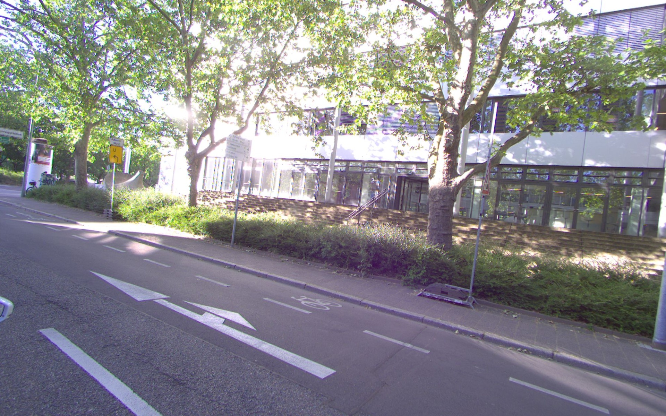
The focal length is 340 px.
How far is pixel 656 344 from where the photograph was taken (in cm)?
580

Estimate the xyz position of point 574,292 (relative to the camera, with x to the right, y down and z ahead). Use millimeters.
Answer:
(4906, 1473, 7003)

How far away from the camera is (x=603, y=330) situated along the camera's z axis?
6304 mm

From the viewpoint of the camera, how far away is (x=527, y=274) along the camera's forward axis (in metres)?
7.82

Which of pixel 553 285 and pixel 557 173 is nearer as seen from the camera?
pixel 553 285

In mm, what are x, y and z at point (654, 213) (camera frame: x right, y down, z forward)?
(16128, -188, 17269)

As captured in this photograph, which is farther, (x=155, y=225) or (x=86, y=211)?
(x=86, y=211)

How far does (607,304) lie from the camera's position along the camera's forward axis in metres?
6.53

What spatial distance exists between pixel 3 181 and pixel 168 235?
138 ft

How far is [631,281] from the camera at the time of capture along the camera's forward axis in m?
7.33

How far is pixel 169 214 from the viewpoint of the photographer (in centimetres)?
1372

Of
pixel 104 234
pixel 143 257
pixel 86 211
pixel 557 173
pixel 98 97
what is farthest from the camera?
pixel 557 173

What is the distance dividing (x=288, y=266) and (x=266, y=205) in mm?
12658

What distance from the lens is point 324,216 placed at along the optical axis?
60.0 ft

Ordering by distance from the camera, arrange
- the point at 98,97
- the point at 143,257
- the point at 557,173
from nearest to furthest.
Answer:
the point at 143,257
the point at 98,97
the point at 557,173

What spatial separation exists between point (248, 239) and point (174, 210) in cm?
476

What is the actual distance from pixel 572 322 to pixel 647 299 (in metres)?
1.43

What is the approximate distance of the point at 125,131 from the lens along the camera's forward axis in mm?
20913

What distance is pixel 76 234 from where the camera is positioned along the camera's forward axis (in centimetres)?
1071

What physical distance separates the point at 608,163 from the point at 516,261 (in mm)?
12483

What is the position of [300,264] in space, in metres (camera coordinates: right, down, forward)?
(-0.98, 1.30, 9.84)

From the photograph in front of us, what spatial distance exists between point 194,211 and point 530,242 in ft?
43.8
